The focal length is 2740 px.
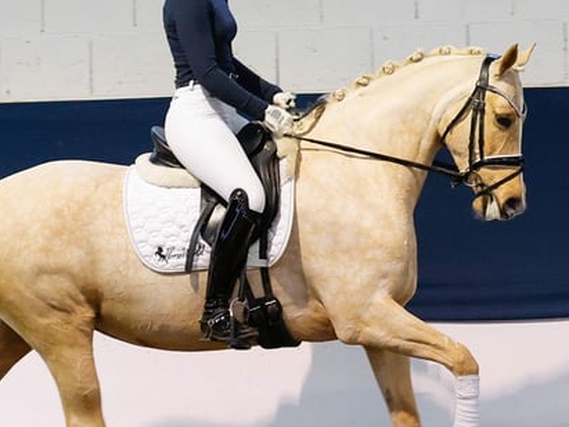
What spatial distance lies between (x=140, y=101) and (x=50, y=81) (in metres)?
0.44

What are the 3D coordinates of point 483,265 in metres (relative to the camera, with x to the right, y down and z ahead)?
(0.80, 0.21, 11.03)

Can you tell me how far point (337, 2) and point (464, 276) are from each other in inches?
48.5

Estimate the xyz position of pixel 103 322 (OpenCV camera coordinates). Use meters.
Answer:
(-0.63, 0.38, 9.46)

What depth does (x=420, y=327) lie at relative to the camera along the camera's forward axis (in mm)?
8732

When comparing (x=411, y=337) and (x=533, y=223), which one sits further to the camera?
(x=533, y=223)

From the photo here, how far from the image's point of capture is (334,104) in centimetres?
947

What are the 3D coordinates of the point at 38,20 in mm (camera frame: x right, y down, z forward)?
(-1027, -805, 11416)

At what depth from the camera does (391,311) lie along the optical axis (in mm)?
8808

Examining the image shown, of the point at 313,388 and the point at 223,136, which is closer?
the point at 223,136

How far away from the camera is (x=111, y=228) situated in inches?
363

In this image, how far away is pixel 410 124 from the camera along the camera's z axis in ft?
30.3

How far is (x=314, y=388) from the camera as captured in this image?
36.6ft

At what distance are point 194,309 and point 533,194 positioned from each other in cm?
226

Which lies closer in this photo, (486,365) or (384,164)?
(384,164)

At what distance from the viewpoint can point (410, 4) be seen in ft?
36.5

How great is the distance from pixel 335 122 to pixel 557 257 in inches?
76.6

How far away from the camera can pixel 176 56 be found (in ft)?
30.4

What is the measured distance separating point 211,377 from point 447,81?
2456mm

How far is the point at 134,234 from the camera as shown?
9131 millimetres

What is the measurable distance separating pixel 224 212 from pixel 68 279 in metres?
0.65
